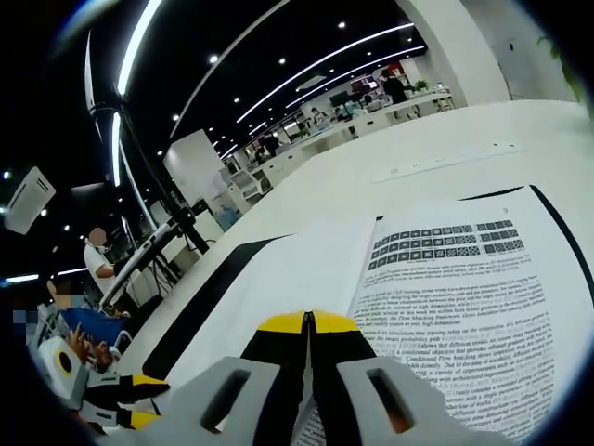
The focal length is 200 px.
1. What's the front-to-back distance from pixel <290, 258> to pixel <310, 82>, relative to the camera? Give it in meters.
4.57 metres
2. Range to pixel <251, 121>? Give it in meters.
5.28 metres
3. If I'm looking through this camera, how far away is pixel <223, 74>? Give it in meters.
2.72 metres
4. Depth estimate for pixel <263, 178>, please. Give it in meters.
3.07 metres
